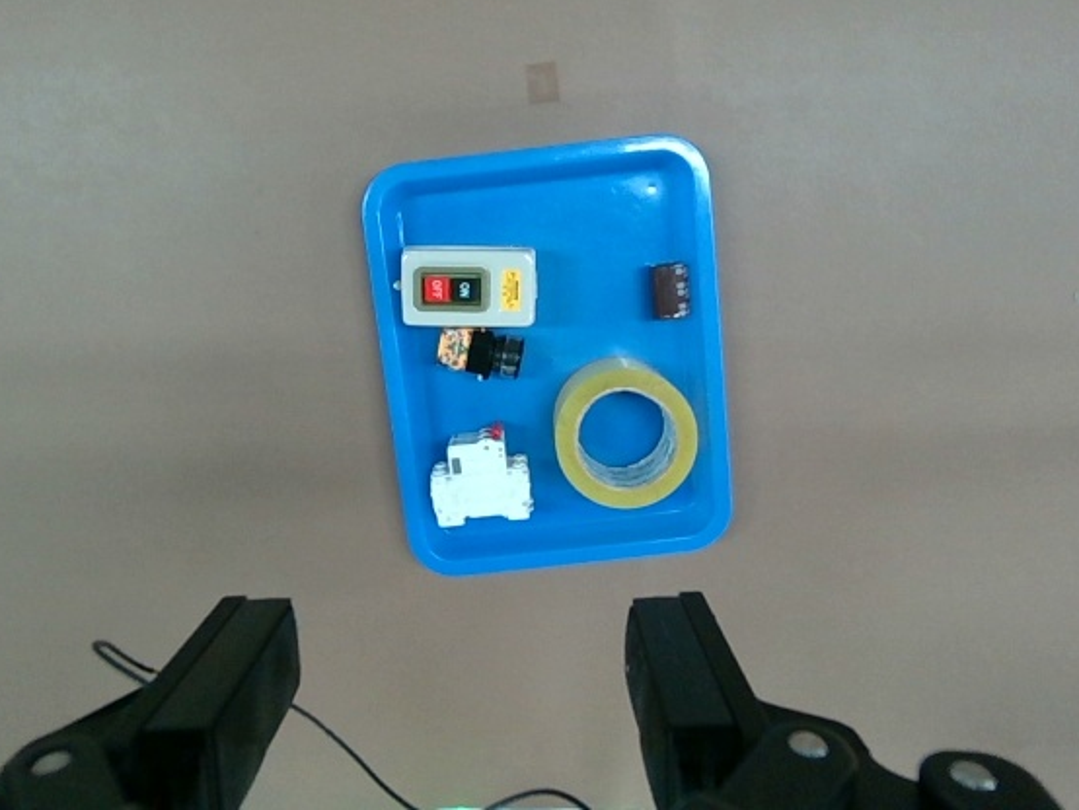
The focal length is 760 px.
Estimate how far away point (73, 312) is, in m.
0.616
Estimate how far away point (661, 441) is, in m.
0.626
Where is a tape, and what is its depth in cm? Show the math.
Position in the image: (649, 479)
Endpoints: (627, 359), (627, 509)
Span in pixels = 509 - 359 = 150 px
Actual span ≈ 11.8 cm
Depth = focal length × actual span / span in pixels = 760 × 11.8 / 150 = 59.8 cm
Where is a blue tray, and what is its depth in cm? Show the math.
Position in the image: (614, 207)
Endpoints: (530, 150), (577, 561)
Span in pixels = √((577 - 530)² + (561 - 150)²) = 414 px
Actual span ≈ 33.0 cm
Depth = focal length × actual span / span in pixels = 760 × 33.0 / 414 = 60.6 cm
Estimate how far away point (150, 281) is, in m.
0.612
